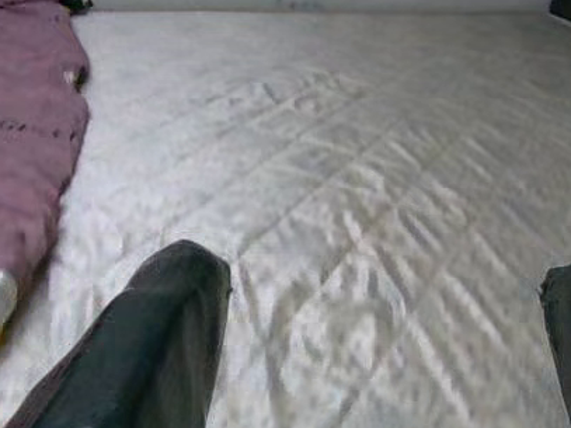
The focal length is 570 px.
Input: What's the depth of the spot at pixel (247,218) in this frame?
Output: Roughly 26.1 inches from the viewpoint.
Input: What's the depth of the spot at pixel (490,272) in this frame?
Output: Roughly 22.9 inches from the viewpoint.
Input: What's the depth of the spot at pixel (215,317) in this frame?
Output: Roughly 3.7 inches from the viewpoint.
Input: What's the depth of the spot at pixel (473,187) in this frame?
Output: Roughly 29.1 inches from the viewpoint.
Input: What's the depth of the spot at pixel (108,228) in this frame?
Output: Roughly 25.2 inches from the viewpoint.
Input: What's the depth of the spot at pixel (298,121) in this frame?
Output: Roughly 35.2 inches from the viewpoint.
